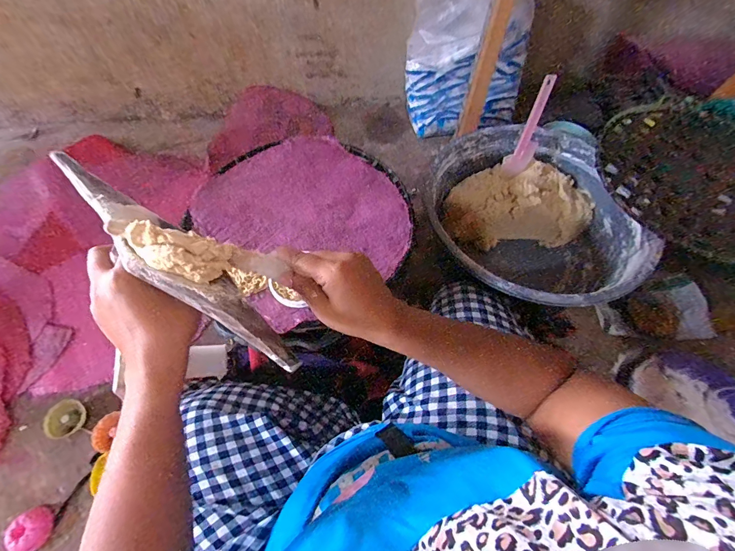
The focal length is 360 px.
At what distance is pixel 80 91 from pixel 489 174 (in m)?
1.089

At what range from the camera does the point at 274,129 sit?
1.021 m

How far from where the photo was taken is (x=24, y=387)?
664 millimetres

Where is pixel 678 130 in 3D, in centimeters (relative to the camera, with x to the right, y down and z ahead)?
(63.2, -29.6, 72.7)

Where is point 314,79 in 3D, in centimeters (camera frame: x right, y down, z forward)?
(-14.5, -53.7, 97.5)

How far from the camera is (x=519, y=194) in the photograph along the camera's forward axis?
744 millimetres

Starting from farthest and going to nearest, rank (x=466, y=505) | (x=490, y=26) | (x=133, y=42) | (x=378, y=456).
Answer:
(x=133, y=42), (x=490, y=26), (x=378, y=456), (x=466, y=505)

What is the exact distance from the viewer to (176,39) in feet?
2.848

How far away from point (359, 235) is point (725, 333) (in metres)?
0.706

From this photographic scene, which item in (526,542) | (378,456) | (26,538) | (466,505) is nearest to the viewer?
(526,542)

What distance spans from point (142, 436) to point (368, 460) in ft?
0.725

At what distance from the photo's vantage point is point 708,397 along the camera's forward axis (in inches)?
25.06

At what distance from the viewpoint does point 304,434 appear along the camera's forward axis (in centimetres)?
51.1

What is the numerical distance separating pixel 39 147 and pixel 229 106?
1.721 feet

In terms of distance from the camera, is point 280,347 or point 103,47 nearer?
point 280,347

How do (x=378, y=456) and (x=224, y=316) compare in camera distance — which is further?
(x=378, y=456)

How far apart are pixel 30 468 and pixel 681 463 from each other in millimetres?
887

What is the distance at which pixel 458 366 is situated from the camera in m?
0.340

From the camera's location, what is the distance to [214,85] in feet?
3.173

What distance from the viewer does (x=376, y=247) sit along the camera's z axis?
1.763 ft

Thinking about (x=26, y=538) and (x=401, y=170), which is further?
(x=401, y=170)

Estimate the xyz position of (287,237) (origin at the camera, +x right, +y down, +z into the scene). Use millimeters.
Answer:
(-125, -60, 558)

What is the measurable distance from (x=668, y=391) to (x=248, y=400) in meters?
0.725
